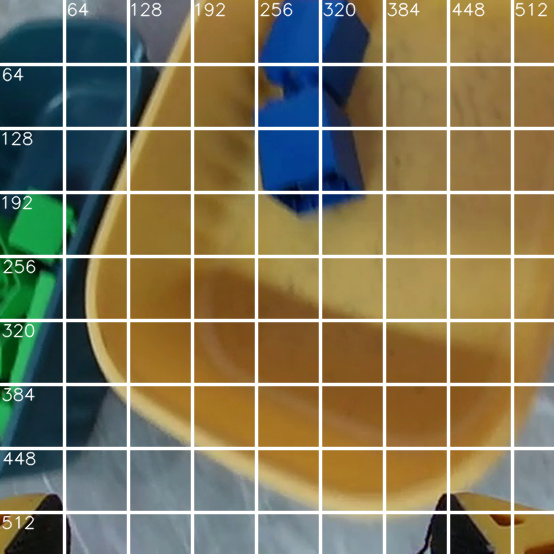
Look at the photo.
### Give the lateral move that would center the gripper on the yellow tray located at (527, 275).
Right by 10.3 centimetres

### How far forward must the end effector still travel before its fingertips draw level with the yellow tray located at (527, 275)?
10.7 centimetres

